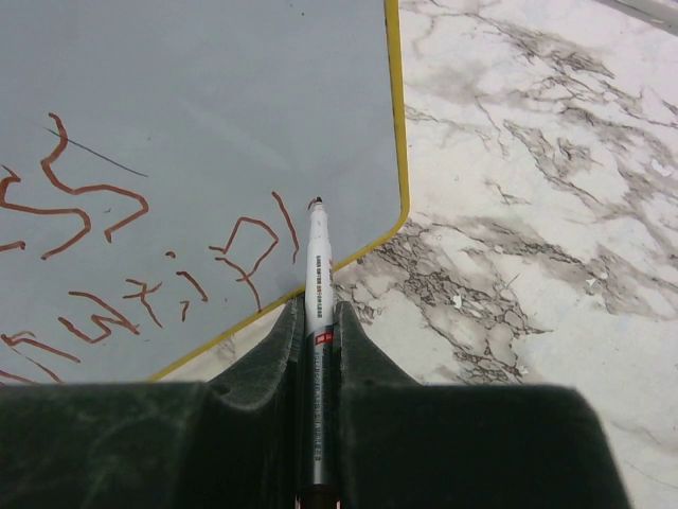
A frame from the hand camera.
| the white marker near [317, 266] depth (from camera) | 16 centimeters |
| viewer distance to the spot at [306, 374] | 11 centimeters |
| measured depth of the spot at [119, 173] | 14 centimeters |
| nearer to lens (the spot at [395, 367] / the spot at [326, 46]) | The spot at [395, 367] |
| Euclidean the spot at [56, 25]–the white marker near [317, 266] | 10 centimeters |
